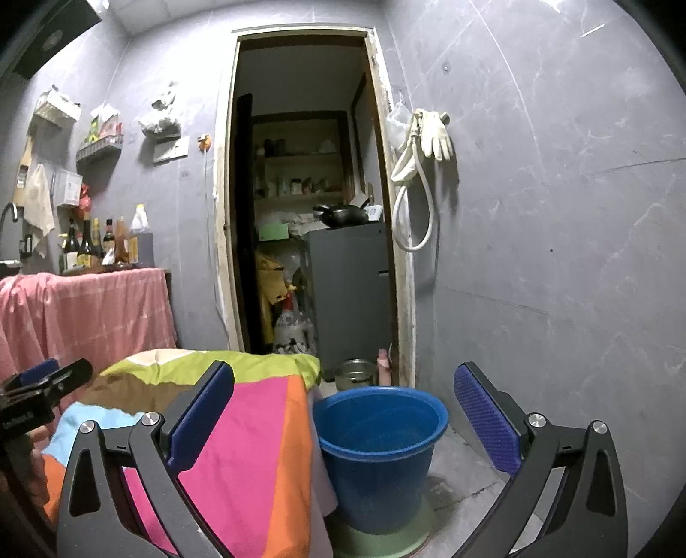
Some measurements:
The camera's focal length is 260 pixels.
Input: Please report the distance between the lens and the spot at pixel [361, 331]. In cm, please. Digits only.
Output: 142.0
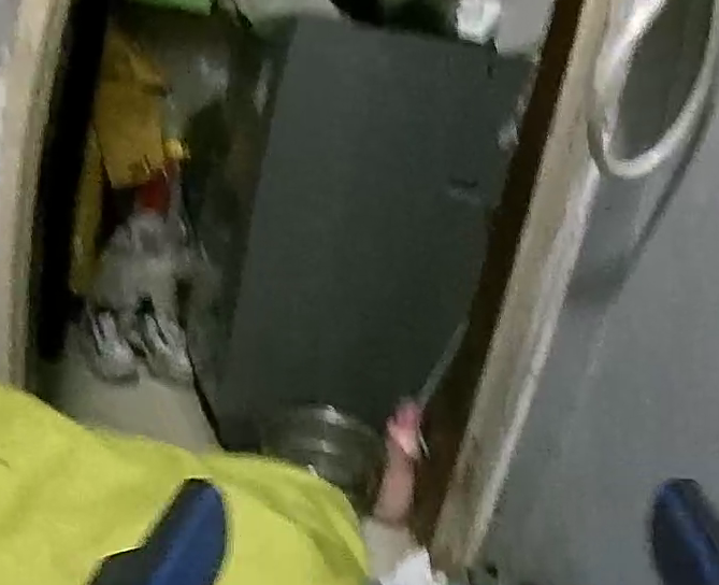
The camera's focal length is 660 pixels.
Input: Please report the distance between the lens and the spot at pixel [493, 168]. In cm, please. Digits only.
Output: 124.4
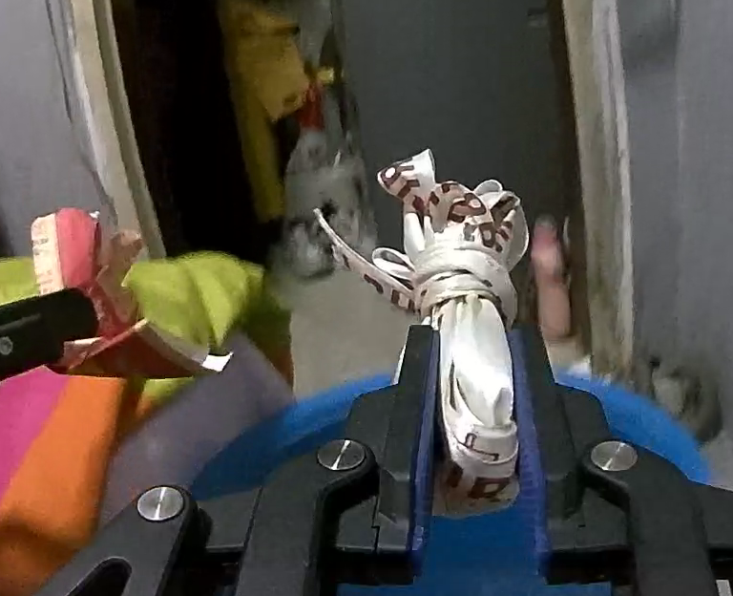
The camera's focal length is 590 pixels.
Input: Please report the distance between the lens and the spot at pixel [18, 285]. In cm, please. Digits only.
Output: 41.2
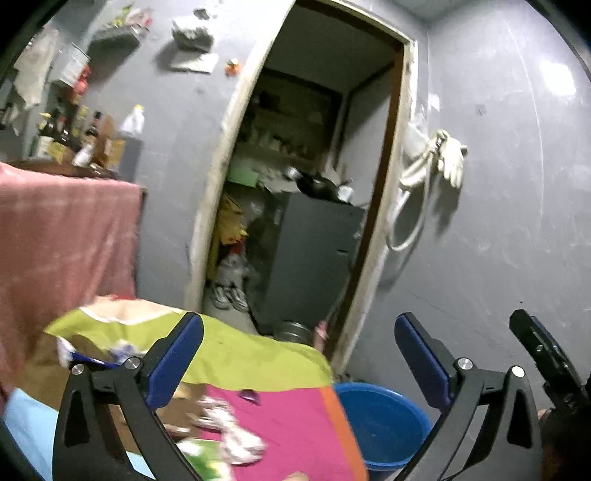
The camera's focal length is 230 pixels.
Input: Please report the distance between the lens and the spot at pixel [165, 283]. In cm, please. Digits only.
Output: 71.2
